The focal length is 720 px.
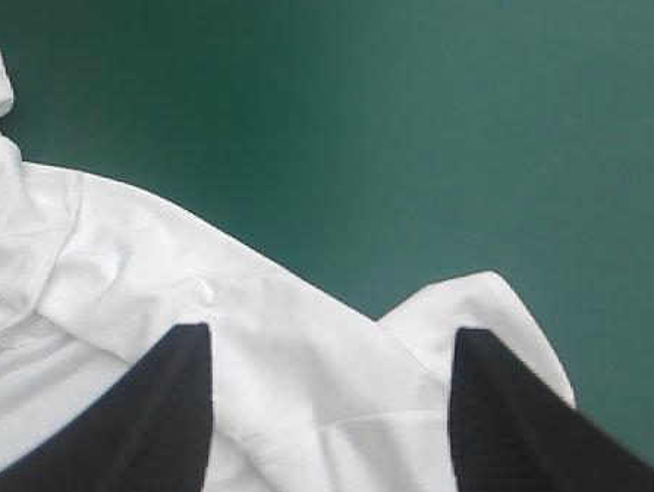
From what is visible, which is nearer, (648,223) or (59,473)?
(59,473)

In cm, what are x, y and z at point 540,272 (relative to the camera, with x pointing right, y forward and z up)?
(13.3, 45.7, -1.6)

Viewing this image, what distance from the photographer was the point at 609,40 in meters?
0.499

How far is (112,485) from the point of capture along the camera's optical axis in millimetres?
75

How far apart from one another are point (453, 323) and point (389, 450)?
84 millimetres

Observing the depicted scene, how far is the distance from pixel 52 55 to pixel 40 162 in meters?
0.101

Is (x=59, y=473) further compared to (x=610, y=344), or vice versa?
(x=610, y=344)

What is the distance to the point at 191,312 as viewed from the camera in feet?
1.605

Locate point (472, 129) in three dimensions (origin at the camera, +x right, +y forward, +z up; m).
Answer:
(0.101, 0.497, 0.080)

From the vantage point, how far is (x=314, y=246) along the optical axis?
0.491 meters

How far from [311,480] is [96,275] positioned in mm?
207

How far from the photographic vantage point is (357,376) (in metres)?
0.453

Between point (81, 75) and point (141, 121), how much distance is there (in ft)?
0.246

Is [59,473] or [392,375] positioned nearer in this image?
[59,473]

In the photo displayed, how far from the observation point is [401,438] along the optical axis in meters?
0.437

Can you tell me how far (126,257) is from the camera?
514mm

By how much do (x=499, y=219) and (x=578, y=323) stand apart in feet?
0.263

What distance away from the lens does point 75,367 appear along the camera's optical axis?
49.2cm

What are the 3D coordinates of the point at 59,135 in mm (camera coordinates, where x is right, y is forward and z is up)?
(-209, 563, 86)

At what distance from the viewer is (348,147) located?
20.11 inches

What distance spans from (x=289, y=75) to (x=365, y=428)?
0.858 feet
